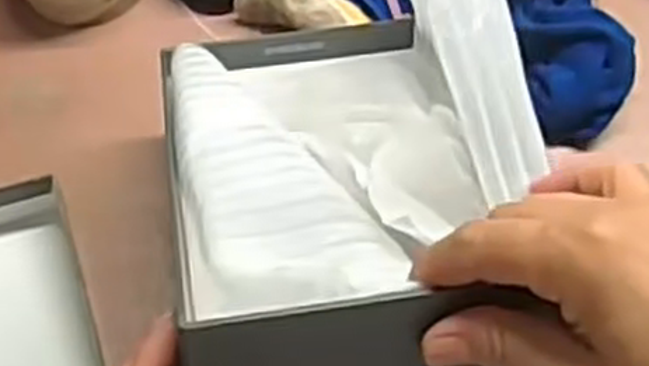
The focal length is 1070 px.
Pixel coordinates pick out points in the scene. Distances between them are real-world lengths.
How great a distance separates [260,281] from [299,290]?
0.066ft

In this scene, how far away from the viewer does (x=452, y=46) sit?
1.269 feet

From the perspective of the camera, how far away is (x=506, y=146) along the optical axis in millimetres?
405

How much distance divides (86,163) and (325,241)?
29.4 centimetres

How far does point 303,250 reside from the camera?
414mm

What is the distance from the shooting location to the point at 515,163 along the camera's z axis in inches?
16.10

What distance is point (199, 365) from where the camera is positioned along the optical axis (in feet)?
1.182

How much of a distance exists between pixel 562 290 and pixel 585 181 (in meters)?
0.078

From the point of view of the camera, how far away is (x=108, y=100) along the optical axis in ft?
2.231

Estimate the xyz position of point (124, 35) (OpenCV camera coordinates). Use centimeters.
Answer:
(-13.2, -9.7, 69.5)

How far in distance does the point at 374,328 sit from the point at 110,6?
1.301 feet

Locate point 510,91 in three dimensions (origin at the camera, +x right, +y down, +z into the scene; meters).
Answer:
(0.071, -0.035, 0.413)

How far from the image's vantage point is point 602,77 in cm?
64.5

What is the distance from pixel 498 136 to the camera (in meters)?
0.402

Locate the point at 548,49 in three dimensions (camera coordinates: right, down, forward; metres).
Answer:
(0.137, -0.082, 0.660)

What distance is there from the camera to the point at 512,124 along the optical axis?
41.0cm
